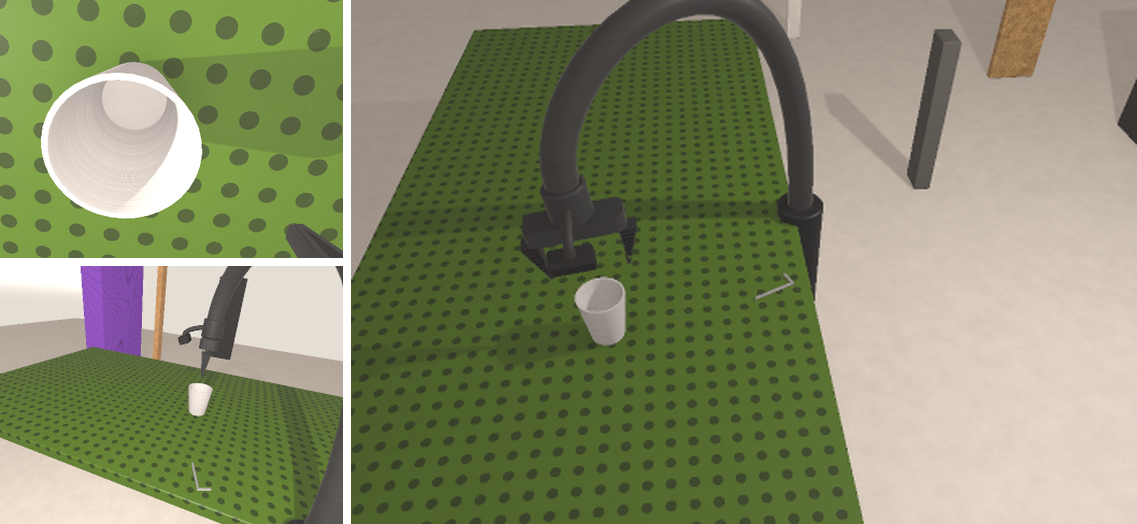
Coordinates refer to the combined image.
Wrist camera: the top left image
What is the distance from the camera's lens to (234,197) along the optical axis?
0.850 feet

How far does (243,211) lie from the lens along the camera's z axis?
0.870 feet

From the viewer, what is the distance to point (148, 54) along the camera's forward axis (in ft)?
0.692

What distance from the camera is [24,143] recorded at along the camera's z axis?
0.233m

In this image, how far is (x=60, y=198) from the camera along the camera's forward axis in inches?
10.01

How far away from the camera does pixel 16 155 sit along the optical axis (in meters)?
0.237

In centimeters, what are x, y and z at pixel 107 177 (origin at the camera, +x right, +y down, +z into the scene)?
(-3.8, 2.8, 17.6)

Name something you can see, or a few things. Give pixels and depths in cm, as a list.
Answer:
- cup (122, 143): 21.0 cm

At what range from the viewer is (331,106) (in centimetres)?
23.1

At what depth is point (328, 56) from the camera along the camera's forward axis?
0.217m

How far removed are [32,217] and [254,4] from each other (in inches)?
9.66

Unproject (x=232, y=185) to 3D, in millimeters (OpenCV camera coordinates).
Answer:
(50, 46, 255)

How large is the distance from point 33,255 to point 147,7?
0.798 ft
